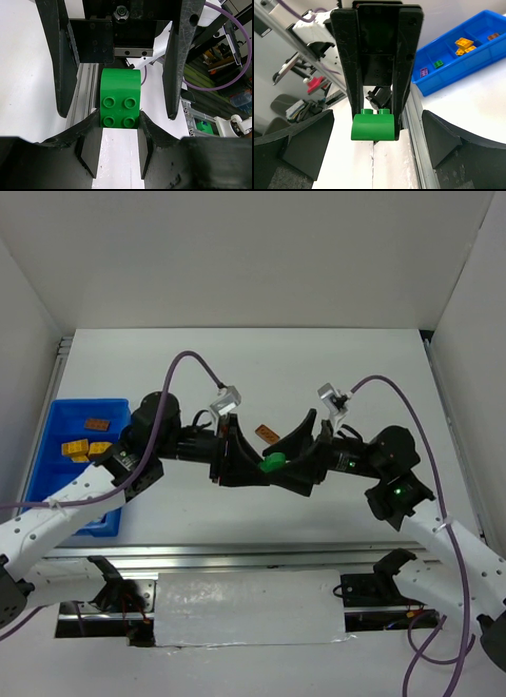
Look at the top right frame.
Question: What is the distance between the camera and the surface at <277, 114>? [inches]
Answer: Looks like 98.8 inches.

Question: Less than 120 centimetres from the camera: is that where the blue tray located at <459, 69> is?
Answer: Yes

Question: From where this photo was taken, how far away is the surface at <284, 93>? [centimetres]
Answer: 261.1 centimetres, roughly.

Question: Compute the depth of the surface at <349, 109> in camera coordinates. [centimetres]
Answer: Looks like 85.0 centimetres.

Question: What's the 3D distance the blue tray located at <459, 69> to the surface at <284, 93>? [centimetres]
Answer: About 286.7 centimetres, straight-line.

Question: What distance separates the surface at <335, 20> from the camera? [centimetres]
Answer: I'd say 13.5 centimetres.

